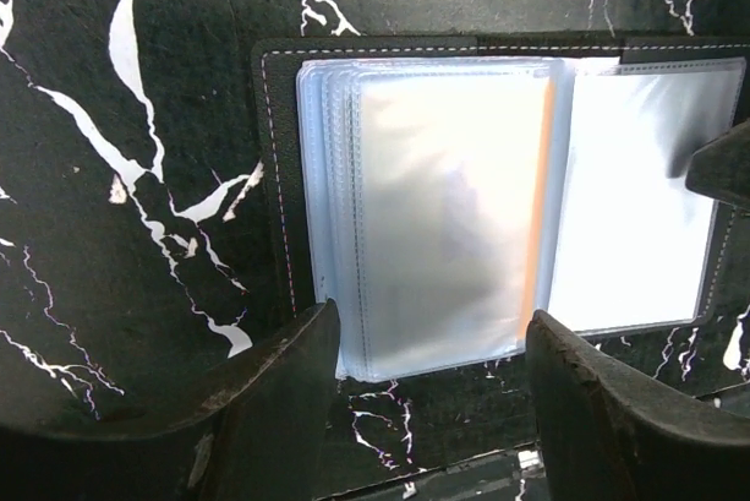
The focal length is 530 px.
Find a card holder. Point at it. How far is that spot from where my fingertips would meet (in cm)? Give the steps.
Where the fingertips would meet: pixel (428, 317), depth ≈ 14.9 cm
Card holder: pixel (480, 194), depth ≈ 15.5 cm
Forward = object depth - fingertip depth = 15.5 - 14.9 = 0.6 cm
Right of the fingertips ≈ 1.5 cm
Down from the fingertips ≈ -3.5 cm
Distance = √(forward² + right² + down²) = √(0.6² + 1.5² + (-3.5)²) = 3.9 cm
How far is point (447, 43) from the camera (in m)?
0.140
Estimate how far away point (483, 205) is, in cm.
15.7
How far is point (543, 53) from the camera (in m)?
0.149
